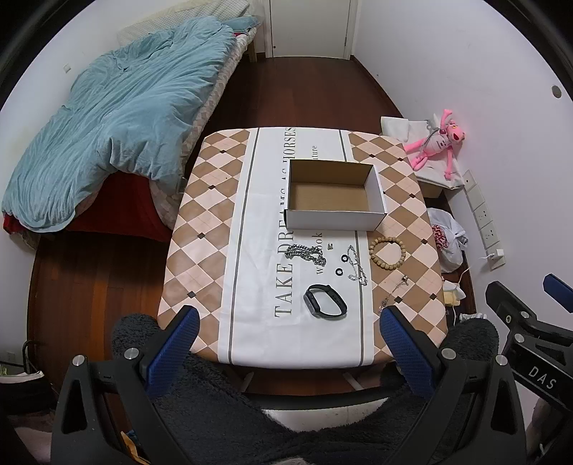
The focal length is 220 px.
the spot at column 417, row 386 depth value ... 6.6 centimeters
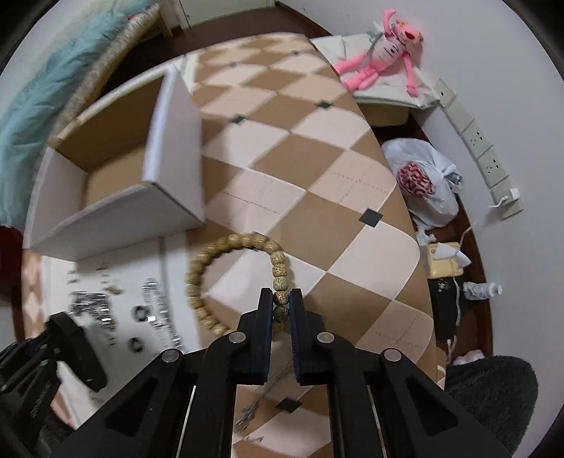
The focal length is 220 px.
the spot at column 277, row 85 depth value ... 19.2 centimeters
